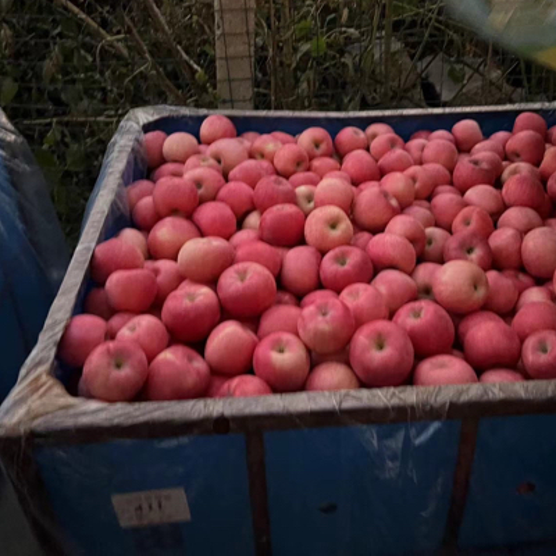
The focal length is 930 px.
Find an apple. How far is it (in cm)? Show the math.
Location: (381, 353)
Edges: (371, 323), (391, 385)
Apparent span = √((391 − 371)² + (385 − 323)²) = 65 px
True span ≈ 8.3 cm
Distance = focal length × true span ÷ apparent span = 930 × 8.3 ÷ 65 = 118.8 cm
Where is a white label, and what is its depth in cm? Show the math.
Location: (152, 508)
Edges: (116, 510), (186, 505)
Apparent span = √((186 − 116)² + (510 − 505)²) = 70 px
True span ≈ 8.5 cm
Distance = focal length × true span ÷ apparent span = 930 × 8.5 ÷ 70 = 112.9 cm
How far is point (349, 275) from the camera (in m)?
1.31
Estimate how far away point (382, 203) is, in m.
1.44
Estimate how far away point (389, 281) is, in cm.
129.9
